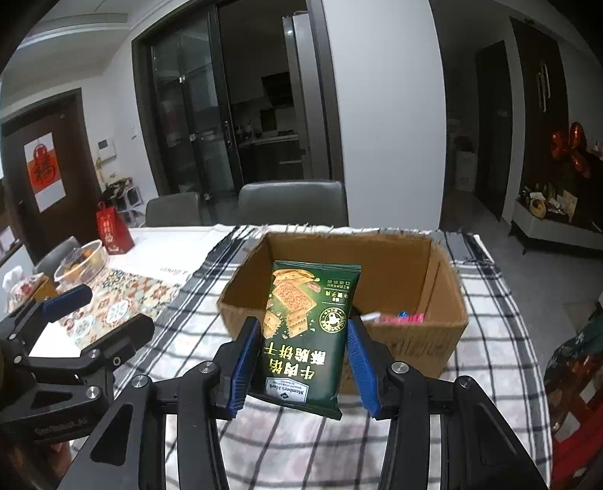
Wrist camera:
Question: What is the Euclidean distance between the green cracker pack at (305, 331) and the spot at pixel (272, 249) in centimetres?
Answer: 23.2

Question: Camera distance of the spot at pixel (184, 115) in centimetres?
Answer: 147.5

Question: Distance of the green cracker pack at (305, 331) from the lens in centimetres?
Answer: 11.3

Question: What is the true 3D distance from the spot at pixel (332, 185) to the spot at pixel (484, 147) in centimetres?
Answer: 299.6

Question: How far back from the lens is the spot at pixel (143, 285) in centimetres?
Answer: 52.8

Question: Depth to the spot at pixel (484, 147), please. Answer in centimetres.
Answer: 223.5

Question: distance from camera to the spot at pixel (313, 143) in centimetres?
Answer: 147.5

